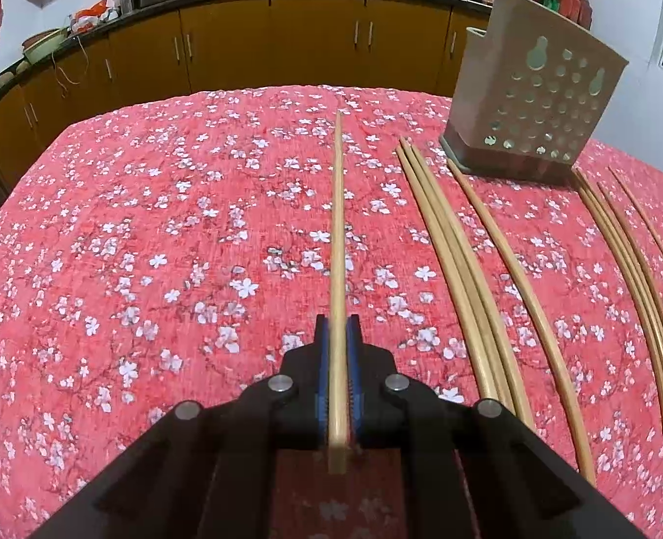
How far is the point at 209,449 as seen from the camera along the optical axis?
0.06 meters

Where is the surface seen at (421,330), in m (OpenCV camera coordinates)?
(0.041, 0.028, 0.133)

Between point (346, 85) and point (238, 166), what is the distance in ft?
3.94

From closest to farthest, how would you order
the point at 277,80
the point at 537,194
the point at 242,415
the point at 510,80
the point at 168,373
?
the point at 242,415, the point at 168,373, the point at 510,80, the point at 537,194, the point at 277,80

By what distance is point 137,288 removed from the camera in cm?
13.7

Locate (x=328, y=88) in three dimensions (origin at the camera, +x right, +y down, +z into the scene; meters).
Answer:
(-0.004, -0.195, 0.286)

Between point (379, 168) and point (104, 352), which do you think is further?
point (379, 168)

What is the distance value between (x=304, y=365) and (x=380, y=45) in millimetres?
1333

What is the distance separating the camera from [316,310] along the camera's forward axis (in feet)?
0.45

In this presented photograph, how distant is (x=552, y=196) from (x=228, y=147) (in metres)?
0.28

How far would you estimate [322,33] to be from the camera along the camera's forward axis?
36.81 inches

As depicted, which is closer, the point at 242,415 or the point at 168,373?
the point at 242,415

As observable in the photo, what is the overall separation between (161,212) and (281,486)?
6.66 inches

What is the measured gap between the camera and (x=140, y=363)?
115 mm

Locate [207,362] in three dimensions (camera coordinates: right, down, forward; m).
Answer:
(-0.054, 0.041, 0.119)

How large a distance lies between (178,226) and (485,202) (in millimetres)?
203

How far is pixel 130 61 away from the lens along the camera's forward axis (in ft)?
2.83

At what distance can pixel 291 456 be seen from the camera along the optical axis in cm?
9.9

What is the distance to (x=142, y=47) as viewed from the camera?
0.83 metres

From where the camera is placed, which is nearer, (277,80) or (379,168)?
(379,168)

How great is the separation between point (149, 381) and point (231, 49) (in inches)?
51.27

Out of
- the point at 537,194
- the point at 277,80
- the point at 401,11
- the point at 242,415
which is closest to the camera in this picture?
the point at 242,415

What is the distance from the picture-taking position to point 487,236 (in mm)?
169
